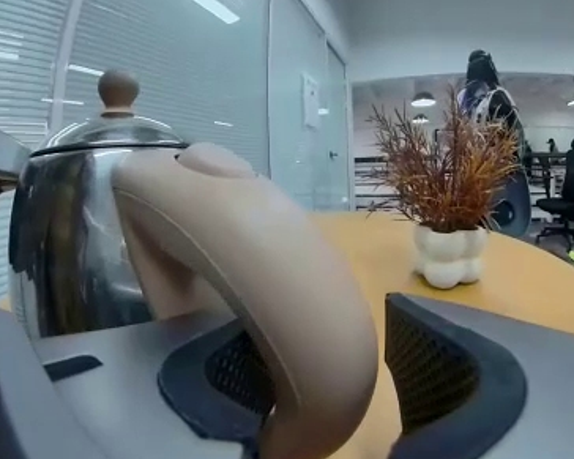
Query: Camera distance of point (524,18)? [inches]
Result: 55 in
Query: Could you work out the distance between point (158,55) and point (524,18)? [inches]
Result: 174 in
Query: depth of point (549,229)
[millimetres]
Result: 1649 mm
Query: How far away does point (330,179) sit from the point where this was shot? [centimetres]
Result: 247 cm
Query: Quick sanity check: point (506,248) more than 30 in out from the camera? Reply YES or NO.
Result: NO
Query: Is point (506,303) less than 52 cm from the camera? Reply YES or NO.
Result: YES
